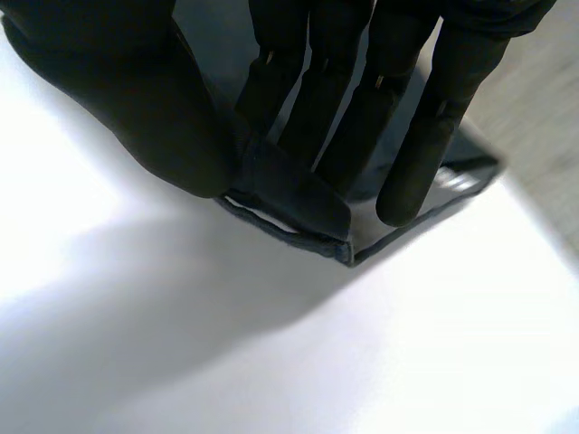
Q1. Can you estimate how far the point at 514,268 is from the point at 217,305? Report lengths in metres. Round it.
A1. 0.35 m.

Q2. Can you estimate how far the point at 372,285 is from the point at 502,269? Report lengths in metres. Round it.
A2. 0.21 m.

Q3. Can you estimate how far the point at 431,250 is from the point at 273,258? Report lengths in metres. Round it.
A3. 0.17 m.

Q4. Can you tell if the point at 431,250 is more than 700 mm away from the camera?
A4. Nope.

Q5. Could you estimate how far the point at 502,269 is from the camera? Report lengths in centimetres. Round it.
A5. 36 cm.

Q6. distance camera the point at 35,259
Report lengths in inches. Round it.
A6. 6 in.

